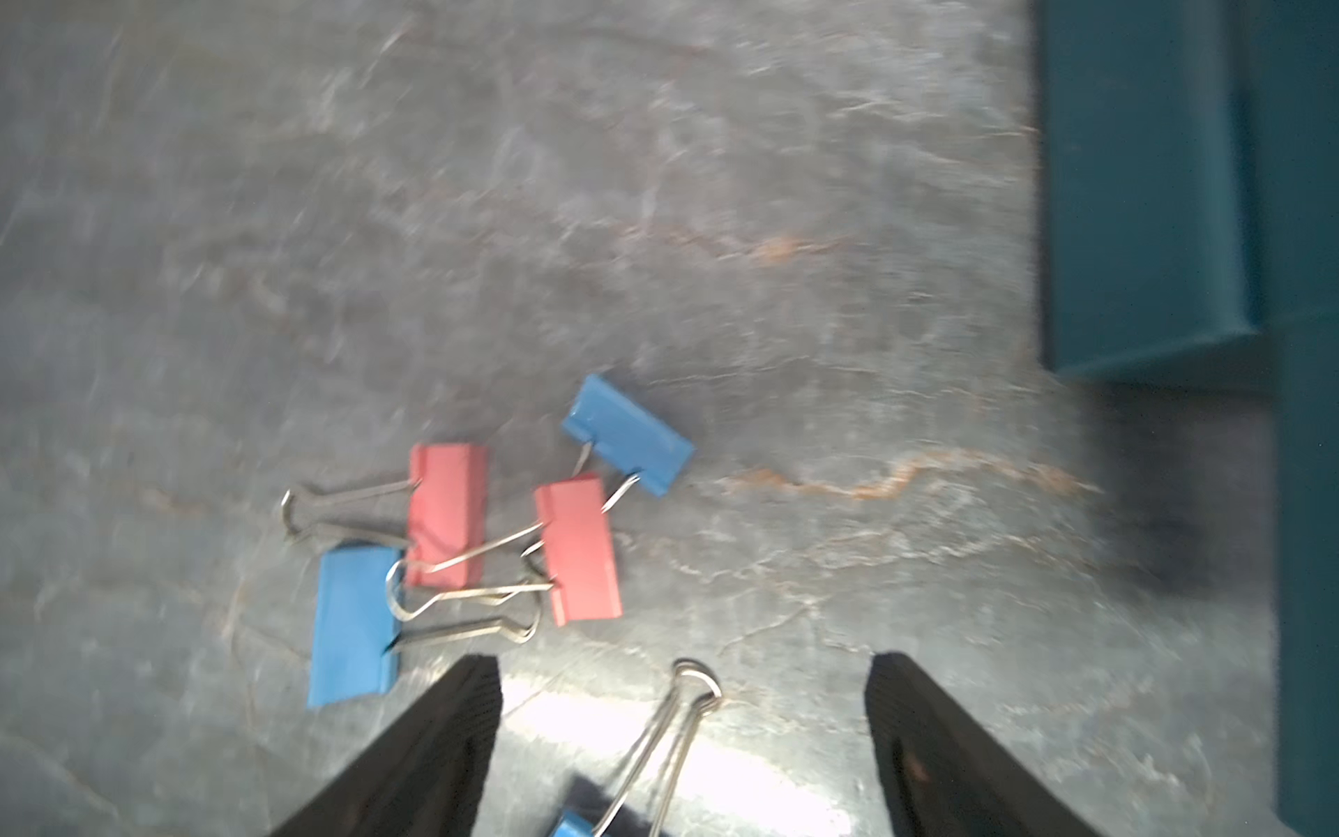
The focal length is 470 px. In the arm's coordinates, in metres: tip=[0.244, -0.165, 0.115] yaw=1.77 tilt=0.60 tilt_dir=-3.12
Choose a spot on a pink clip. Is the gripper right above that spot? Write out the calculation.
Pink clip: at (579, 542)
Where the gripper would land: (643, 570)
Gap right in the image ≈ -0.026 m
Gap up in the image ≈ 0.014 m
Image right, in the arm's axes = (cos(yaw), sin(yaw)) = (cos(1.77), sin(1.77)) = (-0.198, 0.980)
Image up, in the arm's axes = (-sin(yaw), cos(yaw)) = (-0.980, -0.198)
Move = gap right · image right + gap up · image up = -0.026 · (-0.198, 0.980) + 0.014 · (-0.980, -0.198) = (-0.009, -0.028) m
Goal = tip + move = (0.244, -0.165) + (-0.009, -0.028) = (0.235, -0.193) m
Distance to move = √((-0.009)² + (-0.028)²) = 0.029 m
Lined up (within 0.02 m)? 0.029 ≥ 0.02, so no
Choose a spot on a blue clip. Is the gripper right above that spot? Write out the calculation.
Blue clip: at (607, 423)
Where the gripper would land: (643, 570)
Gap right in the image ≈ -0.016 m
Gap up in the image ≈ 0.058 m
Image right, in the arm's axes = (cos(yaw), sin(yaw)) = (cos(1.77), sin(1.77)) = (-0.198, 0.980)
Image up, in the arm's axes = (-sin(yaw), cos(yaw)) = (-0.980, -0.198)
Move = gap right · image right + gap up · image up = -0.016 · (-0.198, 0.980) + 0.058 · (-0.980, -0.198) = (-0.054, -0.027) m
Goal = tip + move = (0.244, -0.165) + (-0.054, -0.027) = (0.190, -0.192) m
Distance to move = √((-0.054)² + (-0.027)²) = 0.060 m
Lined up (within 0.02 m)? 0.060 ≥ 0.02, so no
